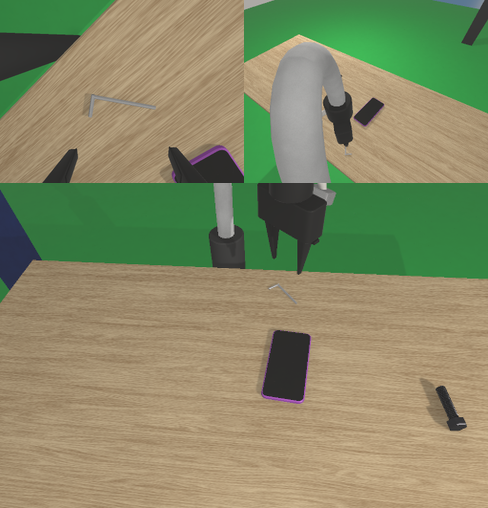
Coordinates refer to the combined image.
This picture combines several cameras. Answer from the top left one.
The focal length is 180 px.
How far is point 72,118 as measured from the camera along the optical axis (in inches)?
8.10

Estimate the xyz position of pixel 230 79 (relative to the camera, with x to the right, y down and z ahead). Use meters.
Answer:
(0.116, -0.012, 0.190)

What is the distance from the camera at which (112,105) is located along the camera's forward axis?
0.657 ft

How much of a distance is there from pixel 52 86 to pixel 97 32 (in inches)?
2.98

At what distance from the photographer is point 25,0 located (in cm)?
90.4

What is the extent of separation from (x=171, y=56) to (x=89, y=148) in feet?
0.475

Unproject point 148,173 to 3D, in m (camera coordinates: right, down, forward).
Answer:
(0.035, 0.106, 0.227)

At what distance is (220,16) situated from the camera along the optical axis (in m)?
0.172

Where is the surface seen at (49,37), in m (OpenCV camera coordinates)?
(-0.214, -0.160, 0.525)

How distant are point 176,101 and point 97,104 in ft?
0.291

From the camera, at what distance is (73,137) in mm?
213

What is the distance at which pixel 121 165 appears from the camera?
22.4 centimetres

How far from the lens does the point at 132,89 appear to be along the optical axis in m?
0.195

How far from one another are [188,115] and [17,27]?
103.4cm

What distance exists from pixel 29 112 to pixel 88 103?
0.070 metres

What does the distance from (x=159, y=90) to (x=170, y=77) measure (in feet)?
0.059

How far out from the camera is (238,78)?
0.623 feet

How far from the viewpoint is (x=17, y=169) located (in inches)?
8.97

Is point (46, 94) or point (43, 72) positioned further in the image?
point (43, 72)
